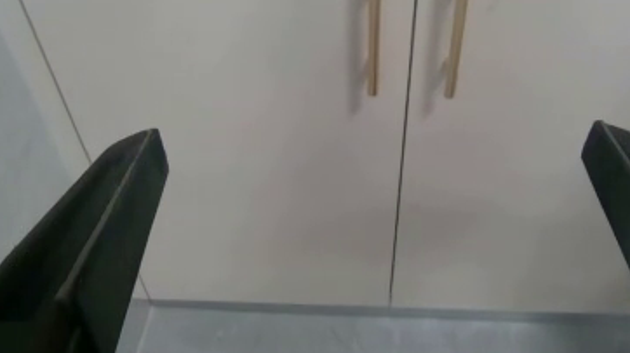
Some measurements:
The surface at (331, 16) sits fifty-five centimetres from the camera.
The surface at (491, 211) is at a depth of seventy-four centimetres.
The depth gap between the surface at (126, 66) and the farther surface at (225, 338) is forty centimetres.
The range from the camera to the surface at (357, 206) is seventy-five centimetres.
